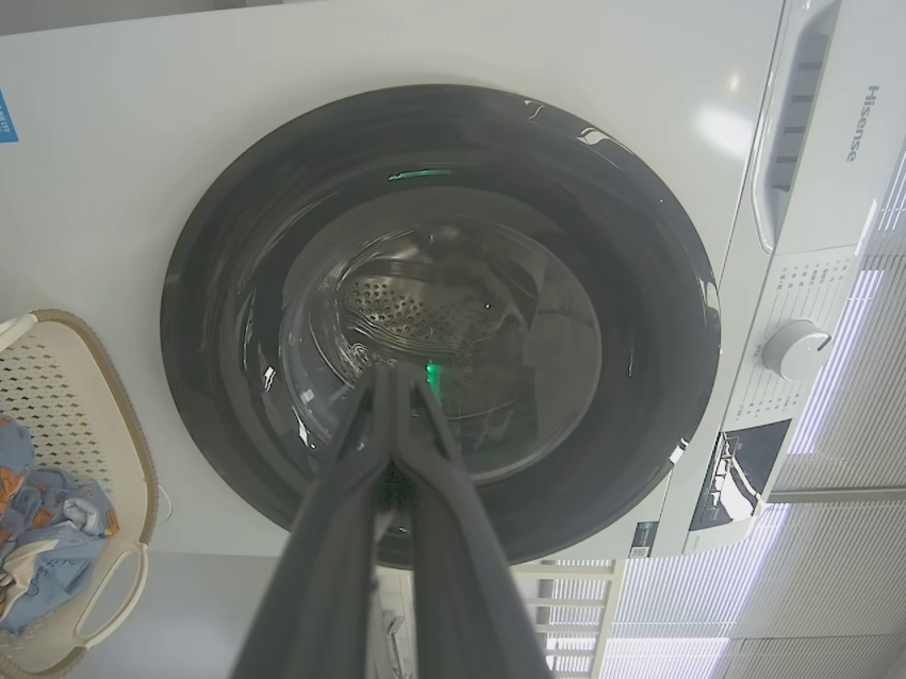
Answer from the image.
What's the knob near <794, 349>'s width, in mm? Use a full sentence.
Side to side, the width of the knob near <794, 349> is about 50 millimeters.
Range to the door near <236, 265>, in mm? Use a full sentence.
The door near <236, 265> has a depth from the camera of 424 millimeters.
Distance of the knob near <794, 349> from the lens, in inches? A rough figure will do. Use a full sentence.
The knob near <794, 349> appears at a camera distance of 18 inches.
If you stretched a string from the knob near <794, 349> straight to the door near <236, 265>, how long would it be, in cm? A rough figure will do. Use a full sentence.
The knob near <794, 349> and the door near <236, 265> are 49 centimeters apart.
